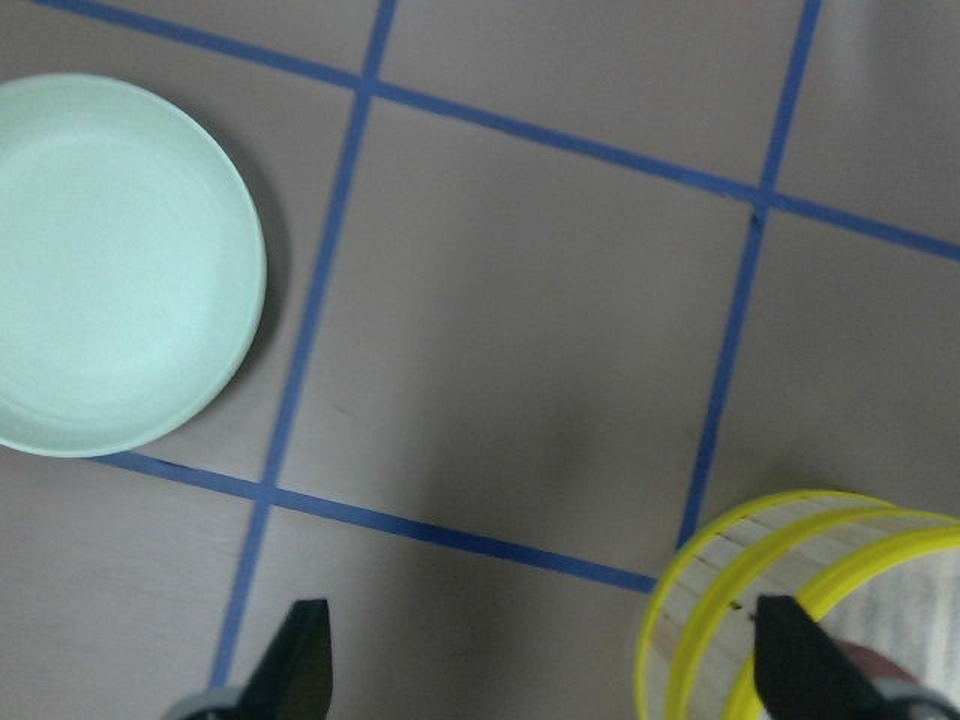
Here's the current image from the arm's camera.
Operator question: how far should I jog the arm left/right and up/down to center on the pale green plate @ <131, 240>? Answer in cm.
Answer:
Left: 21.3 centimetres, up: 10.1 centimetres.
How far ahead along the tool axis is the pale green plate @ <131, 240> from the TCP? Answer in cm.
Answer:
Roughly 24.6 centimetres.
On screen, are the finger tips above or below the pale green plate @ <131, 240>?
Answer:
Below.
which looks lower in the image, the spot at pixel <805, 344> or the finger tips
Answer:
The finger tips.
